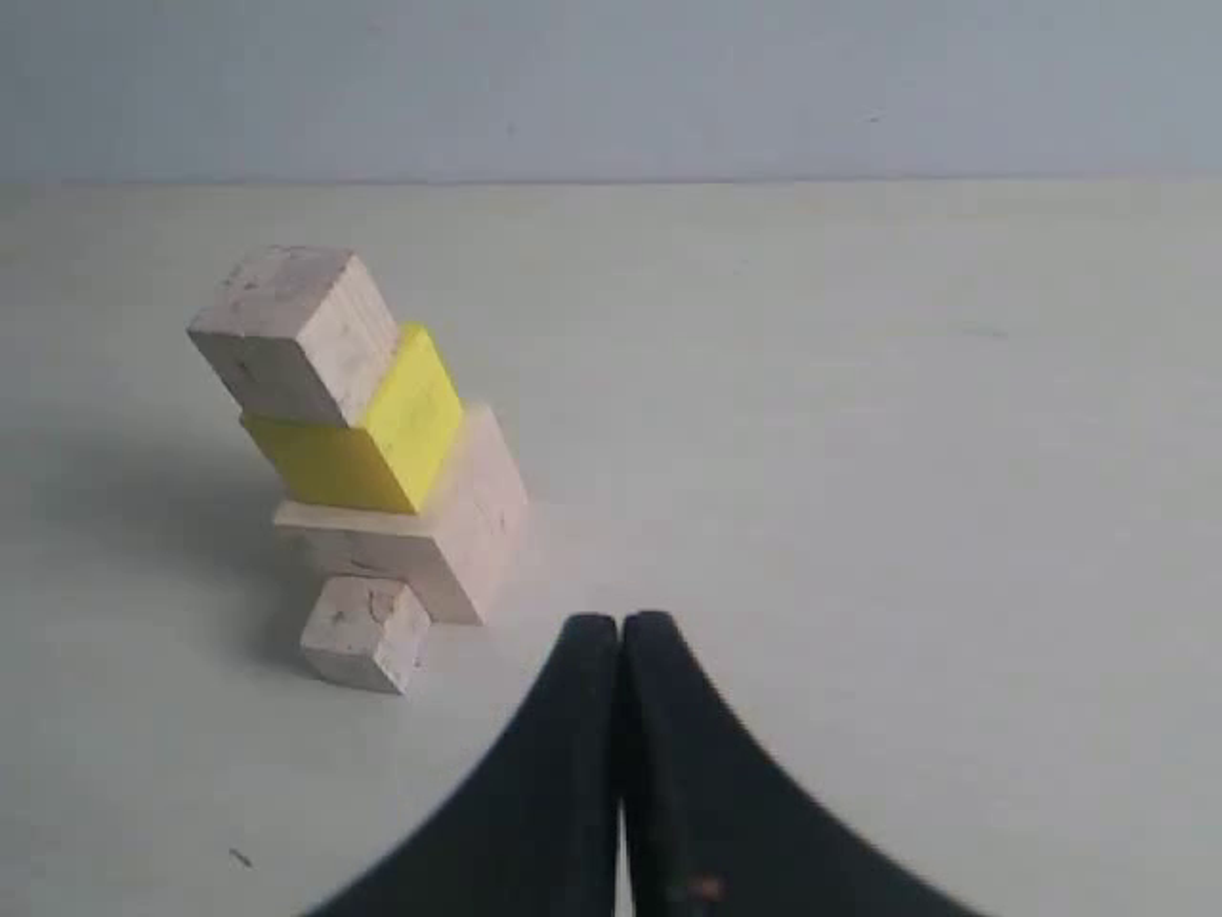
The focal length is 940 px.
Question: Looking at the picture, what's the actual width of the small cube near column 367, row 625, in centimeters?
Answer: Roughly 5.3 centimeters.

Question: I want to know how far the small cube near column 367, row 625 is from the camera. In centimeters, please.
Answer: 43.0 centimeters, roughly.

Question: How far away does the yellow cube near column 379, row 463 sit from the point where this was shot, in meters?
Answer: Somewhere near 0.380 meters.

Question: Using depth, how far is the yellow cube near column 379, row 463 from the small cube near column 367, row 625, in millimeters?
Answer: They're about 92 millimeters apart.

